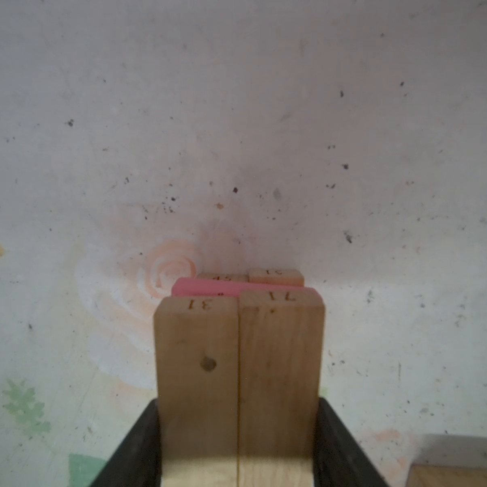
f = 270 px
1. Relative to my fingertips, how far to the side is the top tan planks @ column 238, row 358 in millimeters?
1 to the right
2. Where along the depth axis is the top tan planks @ column 238, row 358, counting from the camera in millimeters? Digits only.
81
